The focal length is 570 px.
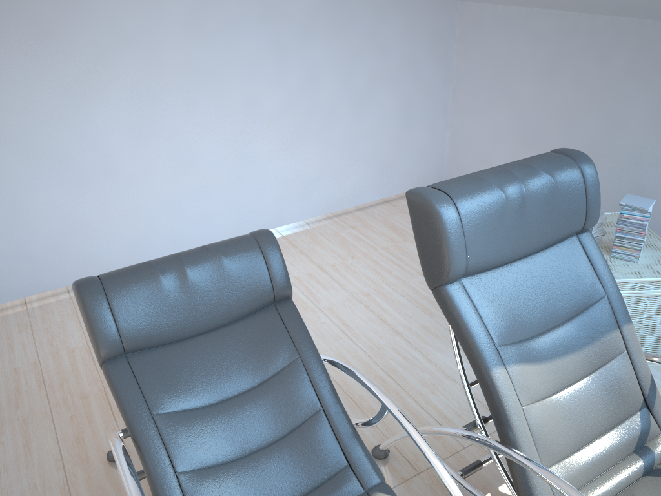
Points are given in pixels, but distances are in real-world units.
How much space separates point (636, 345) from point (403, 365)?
120 centimetres

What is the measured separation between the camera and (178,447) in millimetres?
1788

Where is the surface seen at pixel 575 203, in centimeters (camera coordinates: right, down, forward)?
(85, -15, 199)

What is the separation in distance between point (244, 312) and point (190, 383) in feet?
1.08

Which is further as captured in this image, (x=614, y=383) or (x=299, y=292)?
(x=299, y=292)

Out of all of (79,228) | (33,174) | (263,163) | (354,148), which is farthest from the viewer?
(354,148)

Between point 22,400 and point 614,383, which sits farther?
point 22,400

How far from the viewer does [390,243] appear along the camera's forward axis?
4.12m

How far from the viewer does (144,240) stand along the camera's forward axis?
3.80 m

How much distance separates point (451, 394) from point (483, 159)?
2373 millimetres

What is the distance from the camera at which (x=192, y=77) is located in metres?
3.53

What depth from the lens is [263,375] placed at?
6.62 ft

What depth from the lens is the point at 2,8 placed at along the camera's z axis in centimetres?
290

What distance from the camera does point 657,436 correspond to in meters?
1.96

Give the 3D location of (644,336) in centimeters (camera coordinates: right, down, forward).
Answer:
(156, 44, 284)

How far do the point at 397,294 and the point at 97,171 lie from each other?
77.6 inches

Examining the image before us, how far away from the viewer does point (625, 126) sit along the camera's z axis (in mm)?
3451

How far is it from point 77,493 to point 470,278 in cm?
178

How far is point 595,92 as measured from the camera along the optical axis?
3.56m

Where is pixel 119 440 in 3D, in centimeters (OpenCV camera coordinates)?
(-66, 60, 180)

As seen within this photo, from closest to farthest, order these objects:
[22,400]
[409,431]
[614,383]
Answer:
[409,431], [614,383], [22,400]

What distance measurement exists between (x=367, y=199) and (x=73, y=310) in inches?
92.1

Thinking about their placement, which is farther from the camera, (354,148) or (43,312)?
(354,148)
